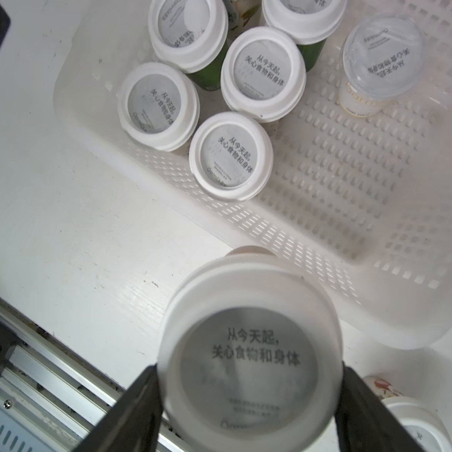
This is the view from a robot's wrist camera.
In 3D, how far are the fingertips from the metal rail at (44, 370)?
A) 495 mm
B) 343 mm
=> B) 343 mm
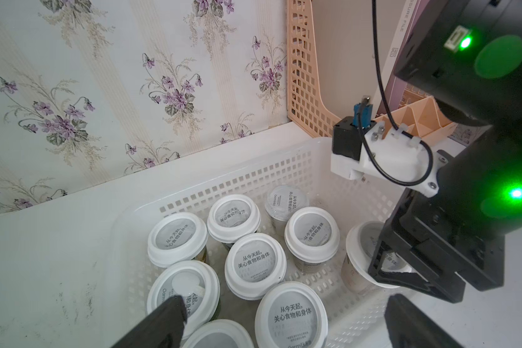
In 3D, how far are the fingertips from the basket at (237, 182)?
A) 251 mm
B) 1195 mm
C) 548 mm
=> A) 251 mm
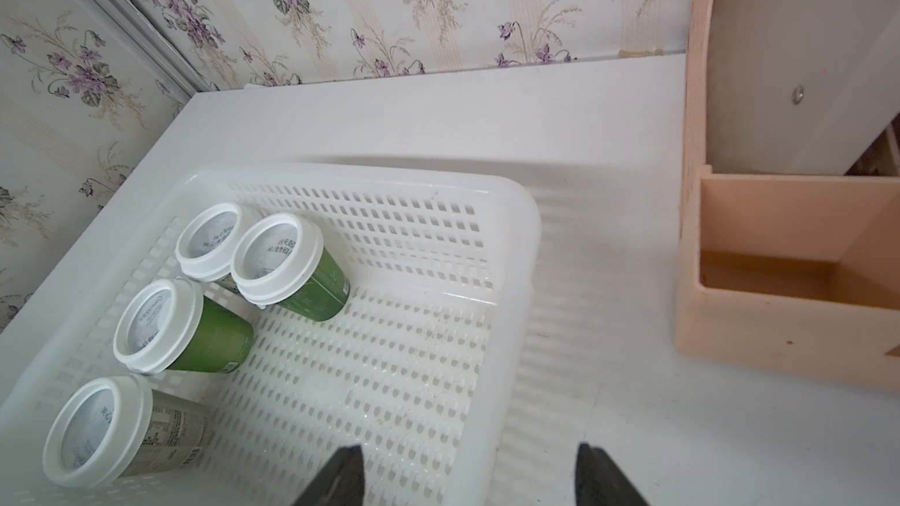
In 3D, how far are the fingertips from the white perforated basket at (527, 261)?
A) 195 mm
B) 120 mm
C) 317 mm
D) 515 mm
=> B) 120 mm
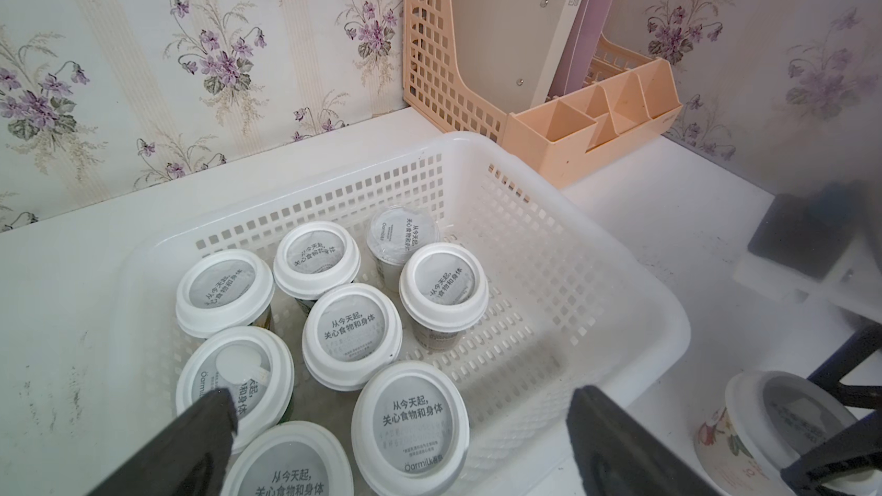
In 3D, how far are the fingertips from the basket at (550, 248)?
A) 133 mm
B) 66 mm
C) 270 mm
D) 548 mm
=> C) 270 mm
